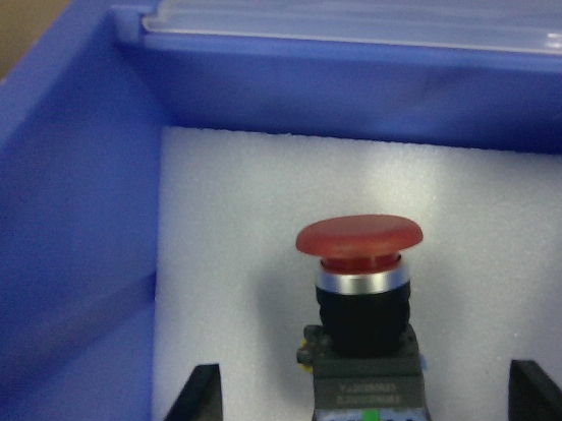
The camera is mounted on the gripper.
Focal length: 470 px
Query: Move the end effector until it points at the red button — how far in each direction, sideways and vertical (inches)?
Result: left: 0.2 inches / up: 1.9 inches
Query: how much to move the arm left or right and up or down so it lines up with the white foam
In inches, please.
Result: right: 2.4 inches / up: 1.3 inches
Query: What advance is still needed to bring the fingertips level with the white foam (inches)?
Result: about 0.4 inches
